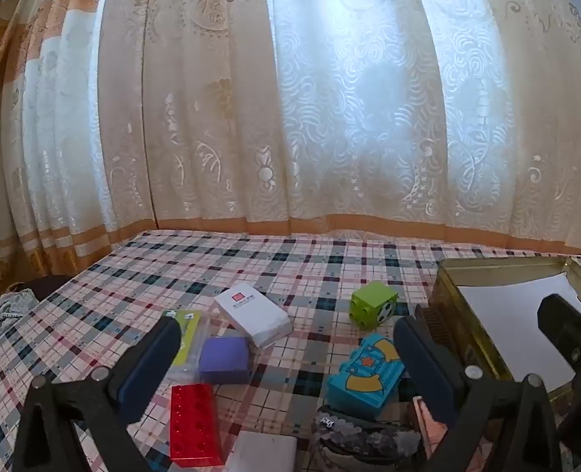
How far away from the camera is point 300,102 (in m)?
0.356

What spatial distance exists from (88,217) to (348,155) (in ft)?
2.132

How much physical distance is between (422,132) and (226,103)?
328 millimetres

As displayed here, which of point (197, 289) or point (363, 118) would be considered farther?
point (363, 118)

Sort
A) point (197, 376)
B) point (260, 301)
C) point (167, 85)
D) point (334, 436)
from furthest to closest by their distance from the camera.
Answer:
point (167, 85) > point (260, 301) > point (197, 376) > point (334, 436)

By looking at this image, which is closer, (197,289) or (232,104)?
(197,289)

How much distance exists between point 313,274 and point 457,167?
299 millimetres

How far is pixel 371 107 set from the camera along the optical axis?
367 mm

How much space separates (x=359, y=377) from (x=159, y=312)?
0.233m

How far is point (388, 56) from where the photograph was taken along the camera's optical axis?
0.306 m

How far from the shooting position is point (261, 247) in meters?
0.427

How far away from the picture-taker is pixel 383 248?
401mm

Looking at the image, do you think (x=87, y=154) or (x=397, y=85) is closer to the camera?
(x=397, y=85)

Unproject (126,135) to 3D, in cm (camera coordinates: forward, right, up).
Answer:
(43.3, -34.7, 21.9)

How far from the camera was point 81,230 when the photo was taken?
52.1 centimetres

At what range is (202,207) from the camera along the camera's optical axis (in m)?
0.489

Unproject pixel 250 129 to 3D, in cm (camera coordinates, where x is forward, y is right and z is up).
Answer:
(39.2, -6.6, 17.6)

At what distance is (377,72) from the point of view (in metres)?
0.333

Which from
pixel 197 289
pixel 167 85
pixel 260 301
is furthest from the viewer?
pixel 167 85

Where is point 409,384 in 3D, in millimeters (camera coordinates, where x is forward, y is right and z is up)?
(165, 97, -119)

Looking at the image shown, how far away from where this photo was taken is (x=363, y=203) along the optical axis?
0.434 meters

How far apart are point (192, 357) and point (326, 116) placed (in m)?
0.379

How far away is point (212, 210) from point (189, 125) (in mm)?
175
